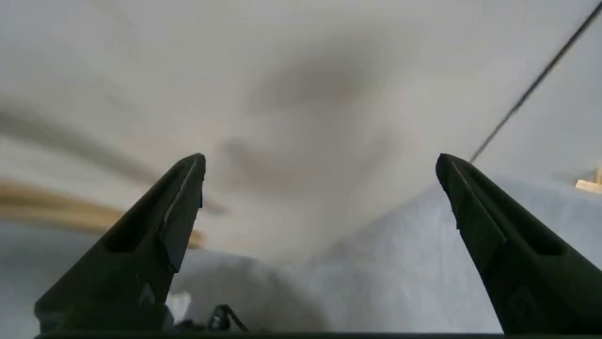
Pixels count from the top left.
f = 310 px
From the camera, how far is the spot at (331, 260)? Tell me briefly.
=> The spot at (331, 260) sits about 694 mm away.
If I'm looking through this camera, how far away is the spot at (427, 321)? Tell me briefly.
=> That's 606 mm.
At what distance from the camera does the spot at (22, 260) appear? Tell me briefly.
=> That's 695 mm.
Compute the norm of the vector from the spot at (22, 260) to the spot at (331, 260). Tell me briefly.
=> 708 mm or so.
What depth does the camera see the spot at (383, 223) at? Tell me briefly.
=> It's 698 mm away.
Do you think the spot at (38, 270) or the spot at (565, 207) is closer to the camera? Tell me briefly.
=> The spot at (565, 207) sits closer.
